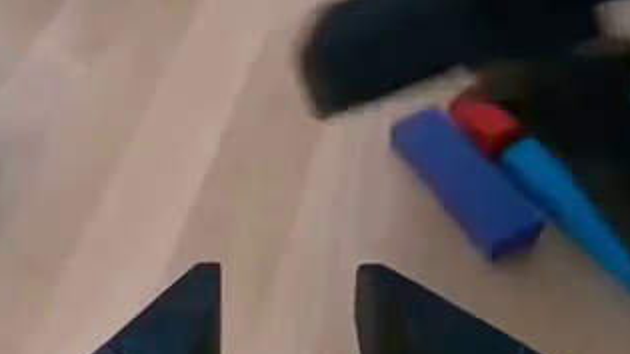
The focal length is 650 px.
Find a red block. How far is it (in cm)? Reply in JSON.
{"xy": [489, 125], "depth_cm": 28.1}
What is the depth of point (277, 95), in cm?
33.9
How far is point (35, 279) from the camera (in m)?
0.292
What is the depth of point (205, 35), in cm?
37.6
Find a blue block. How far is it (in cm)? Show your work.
Pixel: (497, 215)
Edge pixels: (404, 120), (527, 249)
Size in the image = √((527 − 404)² + (249 − 120)²) = 178 px
Physical size ≈ 7.7 cm
Distance from the camera = focal length × physical size / size in the image = 650 × 7.7 / 178 = 28.1 cm
